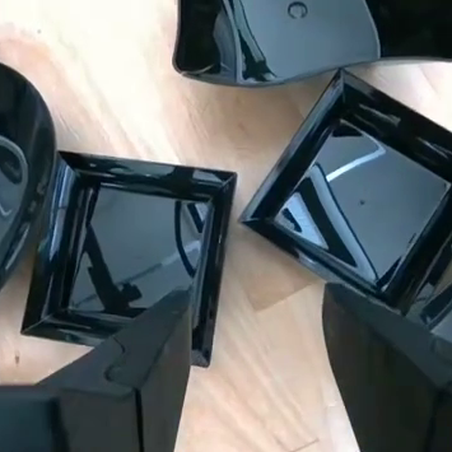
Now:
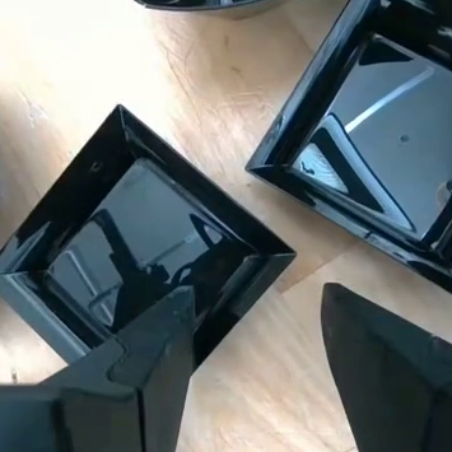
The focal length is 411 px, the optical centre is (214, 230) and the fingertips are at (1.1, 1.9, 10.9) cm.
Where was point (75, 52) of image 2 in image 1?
[112, 91]
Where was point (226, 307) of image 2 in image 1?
[208, 317]
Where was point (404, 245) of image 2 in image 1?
[362, 287]
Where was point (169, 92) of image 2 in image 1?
[187, 137]
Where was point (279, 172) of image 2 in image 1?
[264, 225]
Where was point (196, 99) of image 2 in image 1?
[207, 146]
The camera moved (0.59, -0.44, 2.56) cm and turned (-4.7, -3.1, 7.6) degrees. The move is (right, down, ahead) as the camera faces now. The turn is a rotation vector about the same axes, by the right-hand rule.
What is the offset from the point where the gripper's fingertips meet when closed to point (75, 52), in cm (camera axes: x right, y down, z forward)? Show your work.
Same point in image 1: (112, 91)
Lens distortion: small
Without the rotation = (112, 91) rotated by (4.7, 3.1, -7.6) degrees = (113, 68)
Disparity in x = 113 - 75 = 38 px
Pixels from centre = 113 - 214 = -101 px
Depth = (focal length * move right - pixels from centre * move ahead) / disparity = (411 * 0.59 - (-101) * 2.56) / 38 = (242.49 - (-258.56)) / 38 = 501.05 / 38 = 13.2 cm
Right of the camera = (x - centre x) * depth / focal length = (75 - 214) * 13.2 / 411 = -4.5 cm
Down from the camera = (y - centre y) * depth / focal length = (52 - 230) * 13.2 / 411 = -5.7 cm
Offset = (right, down, depth) - fingertips = (-4.5, -5.7, 13.2) - (1.1, 1.9, 10.9) = (-5.6, -7.6, 2.3) cm
Between the fingers? no
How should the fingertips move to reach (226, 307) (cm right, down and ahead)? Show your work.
Same point in image 1: (208, 317)
Lens distortion: small
Without the rotation = (208, 317) rotated by (4.7, 3.1, -7.6) degrees = (239, 281)
Disparity in y = 281 - 307 = -26 px
Pixels from centre = 281 - 230 = 51 px
Depth = (focal length * move down - pixels from centre * move ahead) / disparity = (411 * (-0.44) - 51 * 2.56) / (-26) = (-180.84 - 130.56) / (-26) = -311.4 / (-26) = 12.0 cm
Right of the camera = (x - centre x) * depth / focal length = (226 - 214) * 12.0 / 411 = 0.4 cm
Down from the camera = (y - centre y) * depth / focal length = (307 - 230) * 12.0 / 411 = 2.2 cm
Offset = (right, down, depth) - fingertips = (0.4, 2.2, 12.0) - (1.1, 1.9, 10.9) = (-0.7, 0.3, 1.1) cm
Between the fingers? maybe
